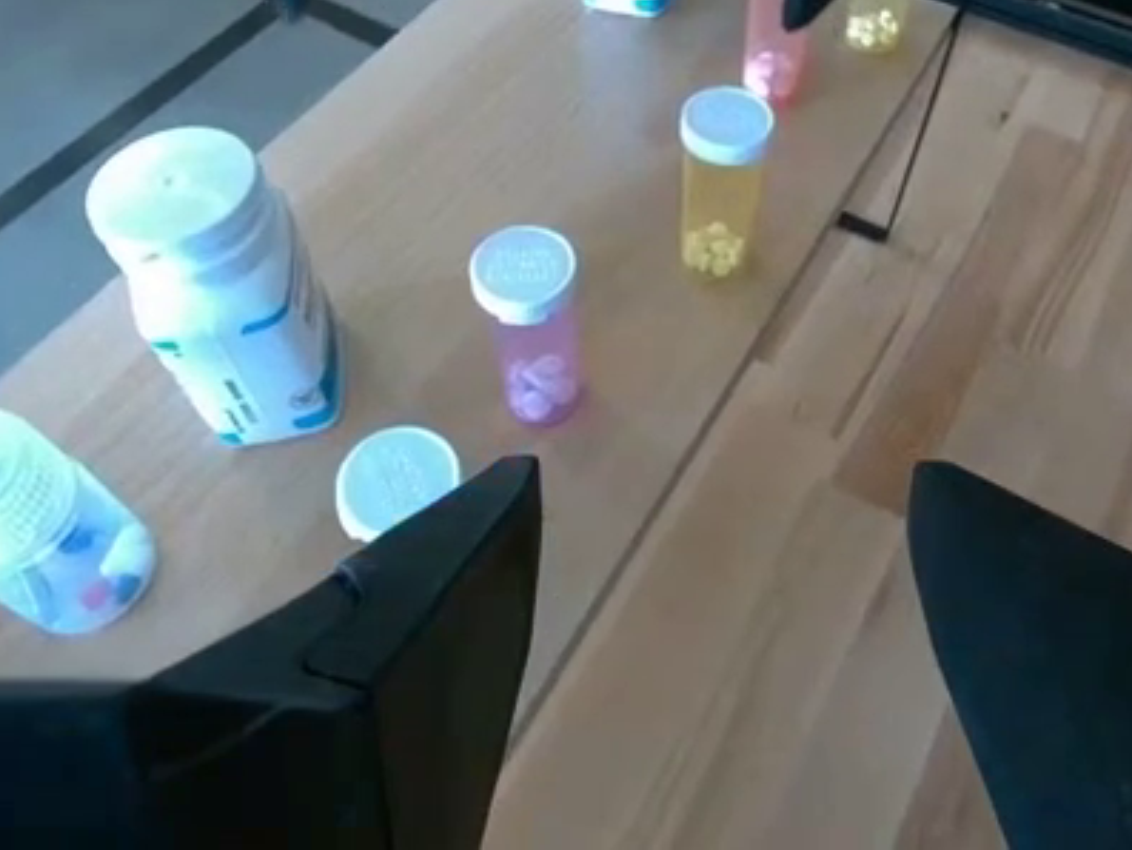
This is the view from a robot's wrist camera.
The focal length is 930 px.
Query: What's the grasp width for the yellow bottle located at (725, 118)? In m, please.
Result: about 0.023 metres
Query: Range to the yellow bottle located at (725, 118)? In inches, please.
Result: about 10.5 inches
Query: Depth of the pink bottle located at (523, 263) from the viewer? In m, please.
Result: about 0.234 metres
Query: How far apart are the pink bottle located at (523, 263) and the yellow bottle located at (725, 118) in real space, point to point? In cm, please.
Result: about 7.7 centimetres
